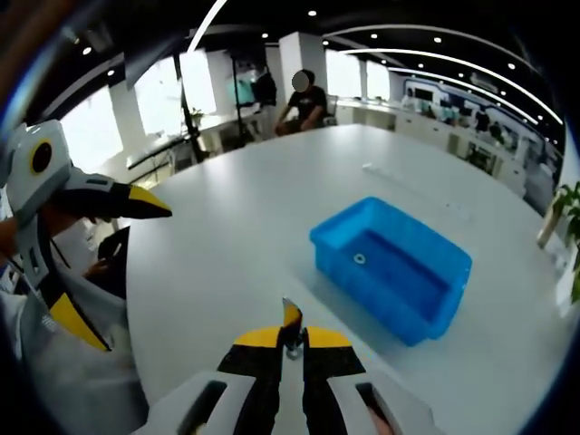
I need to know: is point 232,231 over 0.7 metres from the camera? no
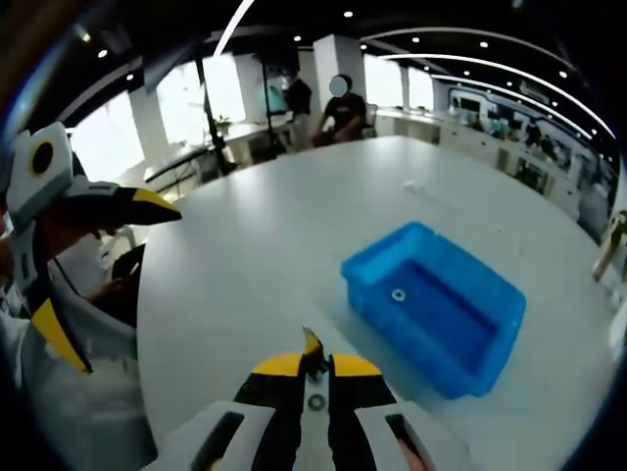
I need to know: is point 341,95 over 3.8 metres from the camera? no
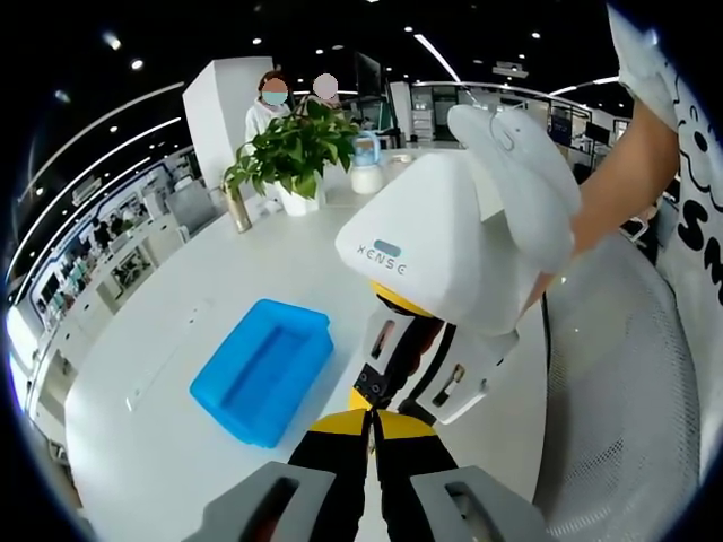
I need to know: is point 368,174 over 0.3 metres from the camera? yes
